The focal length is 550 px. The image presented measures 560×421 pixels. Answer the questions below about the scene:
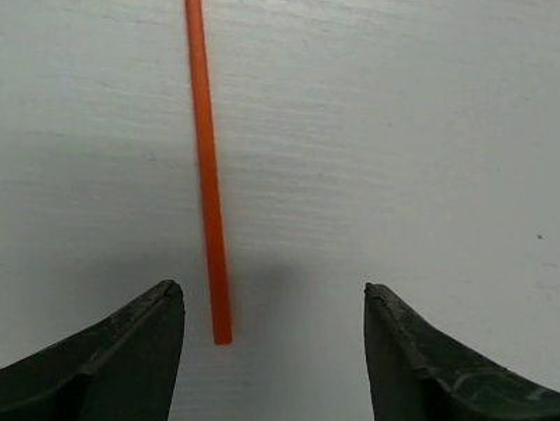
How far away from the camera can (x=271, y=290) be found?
0.672 ft

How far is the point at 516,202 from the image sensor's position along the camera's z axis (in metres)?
0.211

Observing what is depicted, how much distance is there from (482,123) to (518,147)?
0.018 metres

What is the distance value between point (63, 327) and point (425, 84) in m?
0.155

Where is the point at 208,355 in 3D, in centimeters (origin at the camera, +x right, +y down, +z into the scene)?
(-2.7, 5.6, 20.8)

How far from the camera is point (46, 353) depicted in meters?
0.095

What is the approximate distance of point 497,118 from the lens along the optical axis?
20.1 centimetres

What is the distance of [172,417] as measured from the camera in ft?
0.697

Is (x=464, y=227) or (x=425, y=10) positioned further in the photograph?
(x=464, y=227)

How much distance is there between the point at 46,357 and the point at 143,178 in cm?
10.2

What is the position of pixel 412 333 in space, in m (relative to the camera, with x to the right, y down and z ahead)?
(0.025, 0.023, 0.102)

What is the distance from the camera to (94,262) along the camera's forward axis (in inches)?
7.56

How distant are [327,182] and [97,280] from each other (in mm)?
89

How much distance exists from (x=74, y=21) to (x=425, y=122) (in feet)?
0.397

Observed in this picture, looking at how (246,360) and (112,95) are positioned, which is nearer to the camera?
(112,95)

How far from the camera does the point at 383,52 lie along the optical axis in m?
0.189

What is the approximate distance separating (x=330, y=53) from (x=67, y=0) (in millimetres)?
84

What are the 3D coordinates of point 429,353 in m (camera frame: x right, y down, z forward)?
(0.026, 0.024, 0.092)

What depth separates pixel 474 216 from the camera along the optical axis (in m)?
0.210

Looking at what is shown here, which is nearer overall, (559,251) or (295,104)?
(295,104)

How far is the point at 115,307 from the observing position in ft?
0.647
